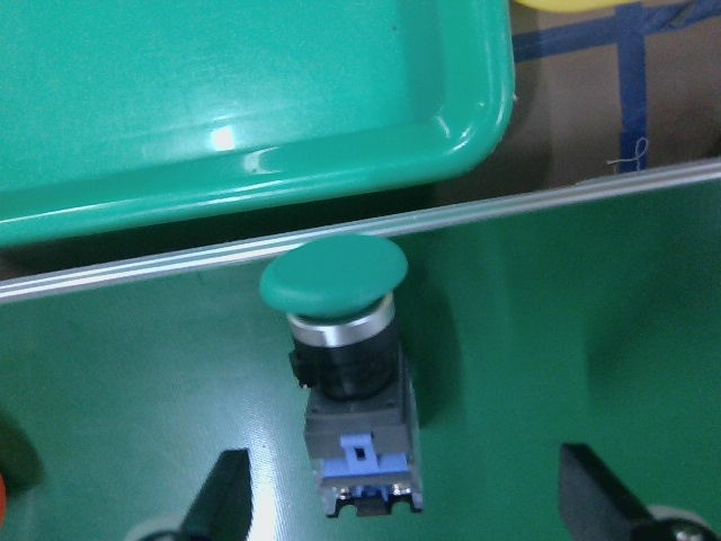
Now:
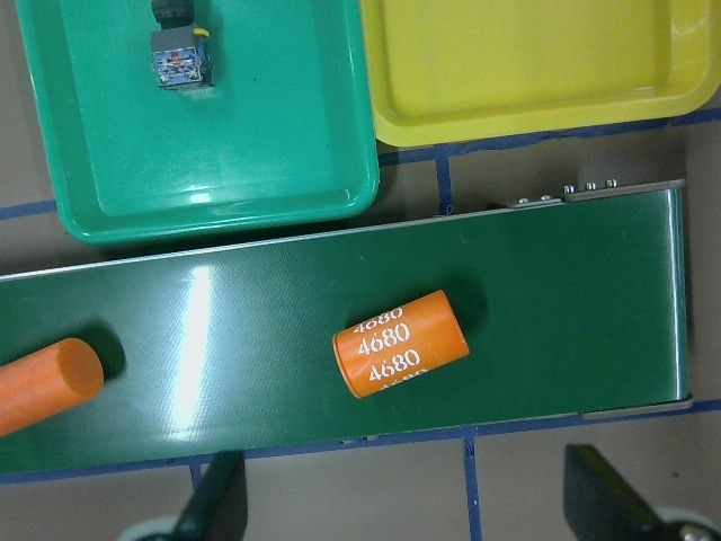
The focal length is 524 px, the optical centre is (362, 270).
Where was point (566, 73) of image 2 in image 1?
out of view
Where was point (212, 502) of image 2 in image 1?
on the gripper
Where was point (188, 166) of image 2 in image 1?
[124, 88]
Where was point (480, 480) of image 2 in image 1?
out of view
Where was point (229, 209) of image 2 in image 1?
[208, 168]
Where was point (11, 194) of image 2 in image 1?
out of view
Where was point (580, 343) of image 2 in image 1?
out of view
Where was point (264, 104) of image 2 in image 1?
out of view
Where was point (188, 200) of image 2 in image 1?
[133, 154]
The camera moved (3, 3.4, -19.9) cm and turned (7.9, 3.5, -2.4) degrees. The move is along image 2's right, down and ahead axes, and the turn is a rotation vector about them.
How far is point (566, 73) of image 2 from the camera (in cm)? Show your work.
Match in image 1: out of view, so can't triangulate
Estimated depth ≈ 39.5 cm
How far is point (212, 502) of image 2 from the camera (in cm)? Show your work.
Match in image 1: it moves with the camera, so can't triangulate
Estimated depth ≈ 11.7 cm
